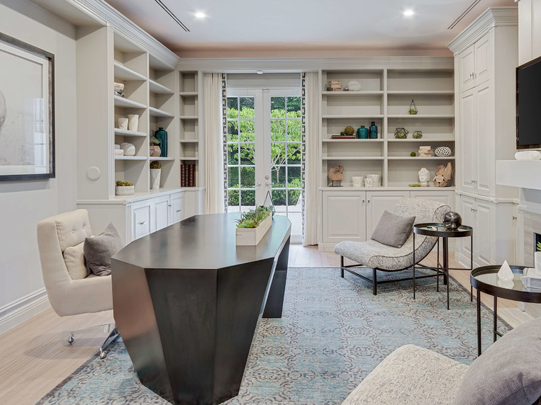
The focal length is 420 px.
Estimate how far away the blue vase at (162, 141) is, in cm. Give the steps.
Opposite edges: (161, 127), (161, 156)
Real size ≈ 40.0 cm
Size in pixels = 156 − 127 = 29 px
Distance from the camera = focal length × real size ÷ size in pixels = 420 × 40.0 ÷ 29 = 579.3 cm
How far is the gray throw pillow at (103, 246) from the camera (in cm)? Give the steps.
Opposite edges: (109, 223), (109, 274)
Real size ≈ 33.1 cm
Size in pixels = 274 − 223 = 51 px
Distance from the camera = focal length × real size ÷ size in pixels = 420 × 33.1 ÷ 51 = 272.6 cm
